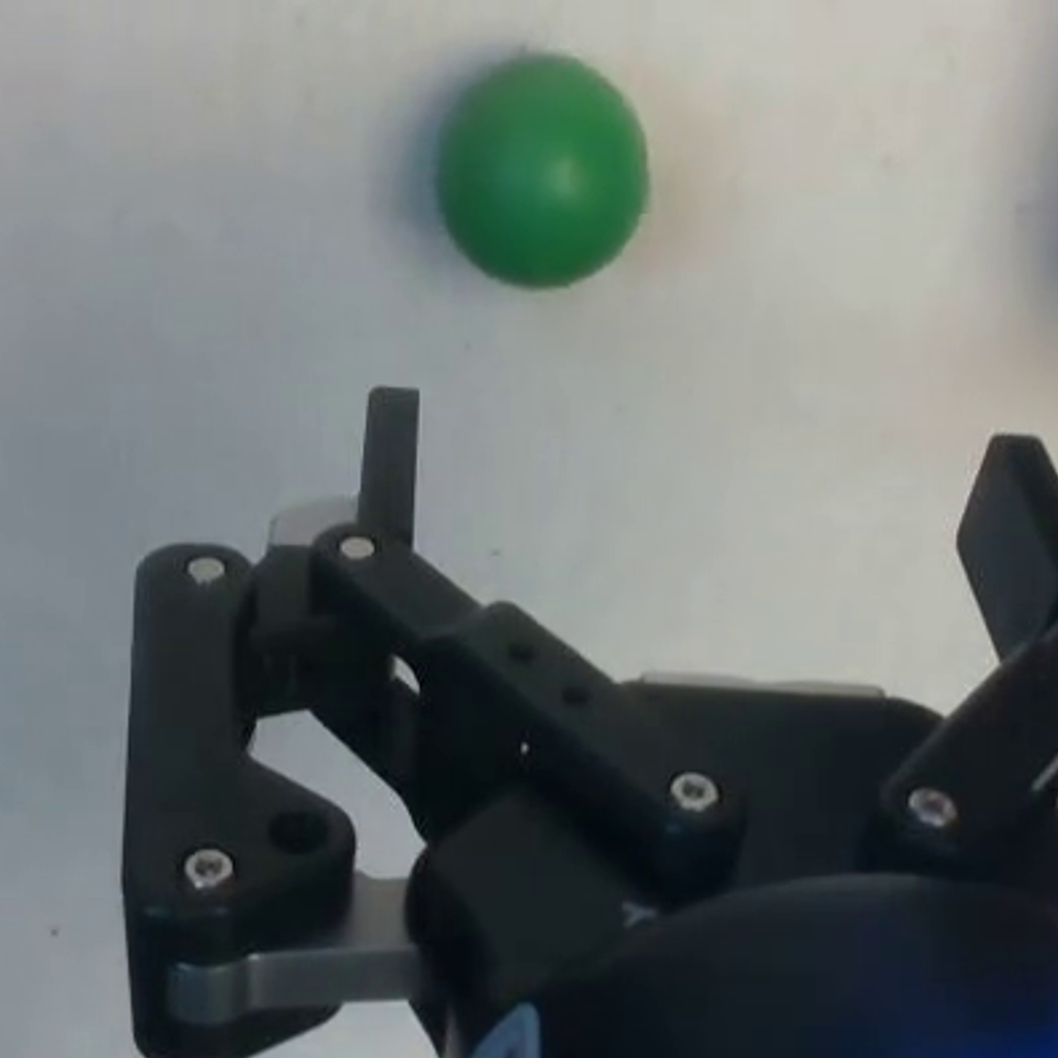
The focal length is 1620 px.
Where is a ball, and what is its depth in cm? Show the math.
Location: (543, 153)
Edges: (436, 172), (645, 172)
Span in the image = 645 - 436 = 209 px
True span ≈ 4.0 cm
Distance from the camera = focal length · true span / span in the image = 1620 · 4.0 / 209 = 31.0 cm
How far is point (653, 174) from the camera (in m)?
0.35
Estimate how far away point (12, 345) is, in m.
0.38
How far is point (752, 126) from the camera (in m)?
0.34
